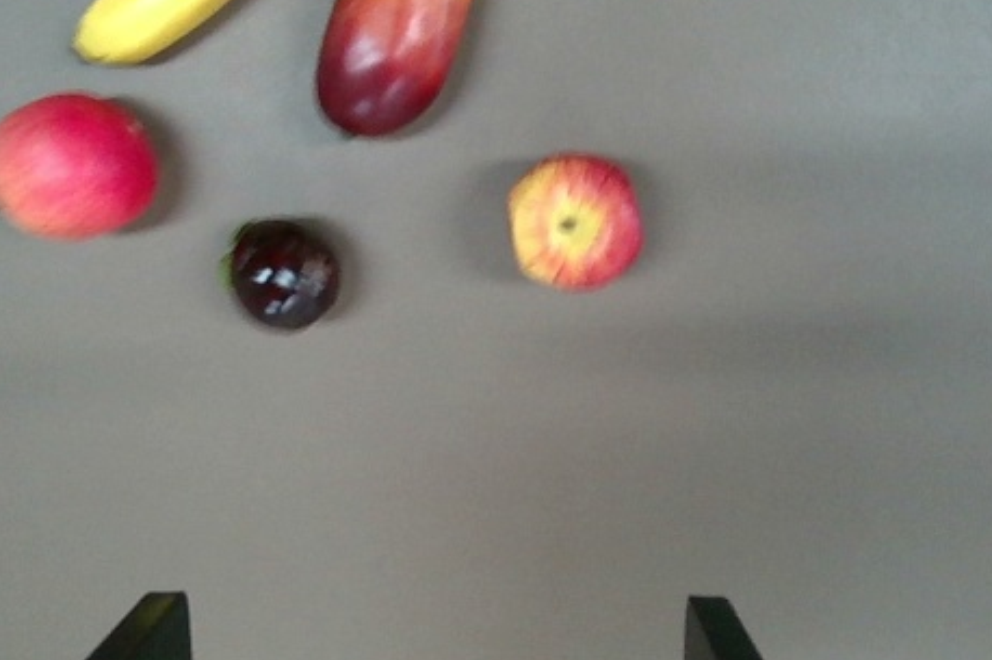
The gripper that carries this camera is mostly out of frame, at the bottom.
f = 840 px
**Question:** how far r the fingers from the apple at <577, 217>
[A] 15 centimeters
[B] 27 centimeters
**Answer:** [B] 27 centimeters

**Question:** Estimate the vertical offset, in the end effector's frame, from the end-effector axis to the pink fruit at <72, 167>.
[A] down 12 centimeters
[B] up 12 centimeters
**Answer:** [B] up 12 centimeters

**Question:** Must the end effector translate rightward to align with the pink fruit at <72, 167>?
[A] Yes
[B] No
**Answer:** [B] No

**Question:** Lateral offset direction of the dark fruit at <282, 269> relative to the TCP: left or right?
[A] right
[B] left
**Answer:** [B] left

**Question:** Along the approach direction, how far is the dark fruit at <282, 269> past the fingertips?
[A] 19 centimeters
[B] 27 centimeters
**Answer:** [B] 27 centimeters

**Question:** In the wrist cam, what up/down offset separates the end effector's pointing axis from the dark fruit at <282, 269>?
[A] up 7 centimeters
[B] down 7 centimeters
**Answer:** [A] up 7 centimeters

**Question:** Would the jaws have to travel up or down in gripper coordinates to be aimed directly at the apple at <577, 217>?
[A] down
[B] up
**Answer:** [B] up

